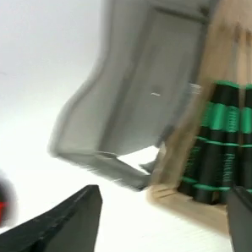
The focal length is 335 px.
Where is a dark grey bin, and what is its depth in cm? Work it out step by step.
Location: (149, 72)
Edge pixels: (100, 53), (192, 88)
Apparent size = sqrt((192 - 100)^2 + (88 - 53)^2) = 98 px
Physical size: about 8.0 cm
Depth = focal length * physical size / apparent size = 335 * 8.0 / 98 = 27.3 cm
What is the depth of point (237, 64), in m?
0.281
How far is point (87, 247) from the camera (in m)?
0.128
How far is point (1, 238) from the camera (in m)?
0.087
